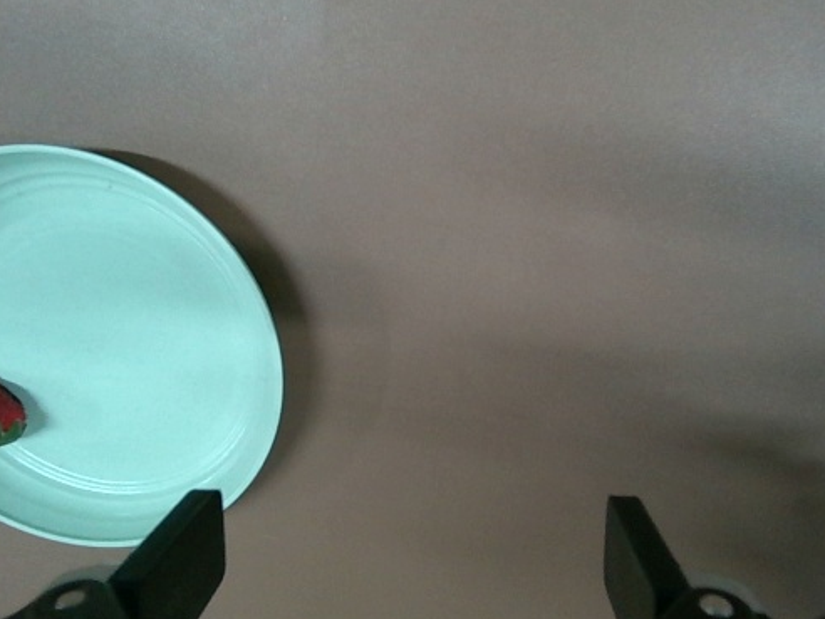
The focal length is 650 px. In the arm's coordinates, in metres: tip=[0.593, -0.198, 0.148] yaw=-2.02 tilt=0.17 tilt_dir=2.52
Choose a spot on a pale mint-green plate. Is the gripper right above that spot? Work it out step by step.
Pale mint-green plate: at (72, 279)
Going straight down, the gripper lands at: (443, 336)
Error right in the picture: about -0.175 m
Error up in the picture: about 0.030 m
Picture right, in the arm's axes = (cos(yaw), sin(yaw)) = (cos(-2.02), sin(-2.02)) = (-0.434, -0.901)
Picture up, in the arm's axes = (-sin(yaw), cos(yaw)) = (0.901, -0.434)
Move = error right * picture right + error up * picture up = -0.175 * (-0.434, -0.901) + 0.030 * (0.901, -0.434) = (0.103, 0.145) m
Target = tip + move = (0.593, -0.198) + (0.103, 0.145) = (0.696, -0.053) m
Distance to move = sqrt(0.103^2 + 0.145^2) = 0.178 m
Lined up (within 0.02 m)? 0.178 >= 0.02, so no
